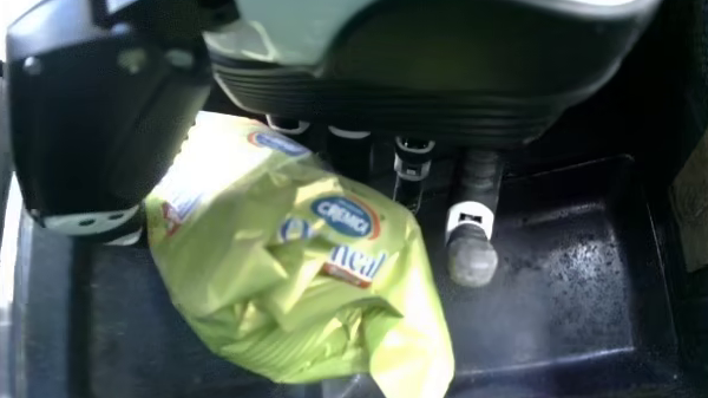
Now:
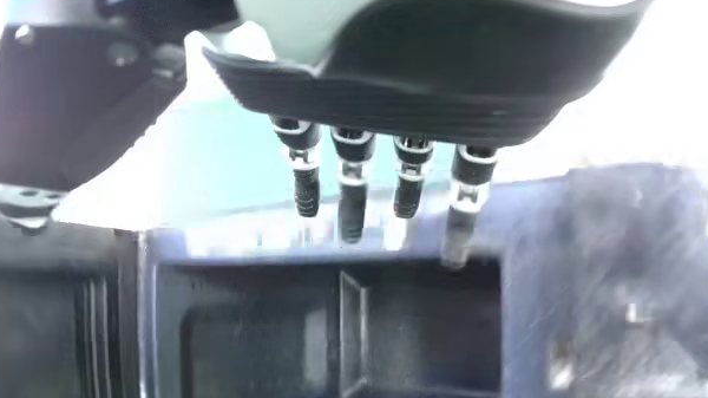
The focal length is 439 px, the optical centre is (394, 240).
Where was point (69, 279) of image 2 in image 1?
out of view
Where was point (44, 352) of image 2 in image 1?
out of view
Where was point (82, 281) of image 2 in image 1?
out of view
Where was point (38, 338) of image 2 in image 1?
out of view
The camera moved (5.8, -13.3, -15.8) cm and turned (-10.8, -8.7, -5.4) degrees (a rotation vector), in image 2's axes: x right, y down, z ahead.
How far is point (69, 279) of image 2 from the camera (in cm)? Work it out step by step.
In image 1: out of view, so can't triangulate
Depth: about 28.2 cm
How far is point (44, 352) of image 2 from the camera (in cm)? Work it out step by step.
In image 1: out of view, so can't triangulate
Depth: about 25.7 cm
